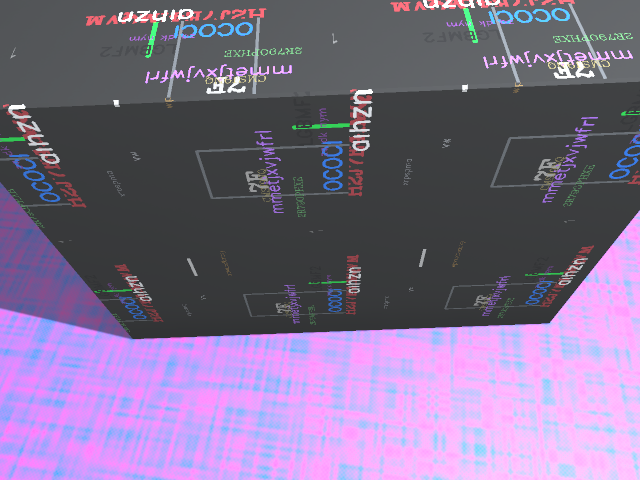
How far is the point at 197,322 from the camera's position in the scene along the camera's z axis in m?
0.259

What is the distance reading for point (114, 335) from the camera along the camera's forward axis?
0.276 meters

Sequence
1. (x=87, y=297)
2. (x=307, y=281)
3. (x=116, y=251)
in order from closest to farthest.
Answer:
(x=116, y=251), (x=307, y=281), (x=87, y=297)

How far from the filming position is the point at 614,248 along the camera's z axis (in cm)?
29.5

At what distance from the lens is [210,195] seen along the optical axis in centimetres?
17.6

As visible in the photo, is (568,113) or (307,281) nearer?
(568,113)

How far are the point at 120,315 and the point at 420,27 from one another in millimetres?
184

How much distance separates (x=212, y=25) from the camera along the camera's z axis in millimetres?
158

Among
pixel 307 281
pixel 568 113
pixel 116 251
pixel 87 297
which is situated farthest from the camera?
pixel 87 297

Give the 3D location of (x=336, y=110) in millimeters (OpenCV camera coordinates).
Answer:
(5, -36, 146)

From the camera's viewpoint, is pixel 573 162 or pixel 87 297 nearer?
pixel 573 162

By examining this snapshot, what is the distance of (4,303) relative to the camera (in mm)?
289

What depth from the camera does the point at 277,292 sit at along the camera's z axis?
0.771ft

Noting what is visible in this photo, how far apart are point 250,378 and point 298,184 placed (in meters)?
0.127

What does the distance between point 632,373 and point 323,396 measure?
0.492 ft

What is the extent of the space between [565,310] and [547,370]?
1.42 inches

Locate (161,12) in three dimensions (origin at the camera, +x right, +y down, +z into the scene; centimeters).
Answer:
(-4.8, -7.0, 16.2)

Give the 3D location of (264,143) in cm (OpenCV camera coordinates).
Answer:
(-1.6, -2.8, 15.6)

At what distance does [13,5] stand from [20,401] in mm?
185

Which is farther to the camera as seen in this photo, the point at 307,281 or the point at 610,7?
the point at 307,281

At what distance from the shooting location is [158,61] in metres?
0.150

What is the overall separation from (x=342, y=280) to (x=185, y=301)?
0.237ft

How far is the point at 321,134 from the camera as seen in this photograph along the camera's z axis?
15.3cm
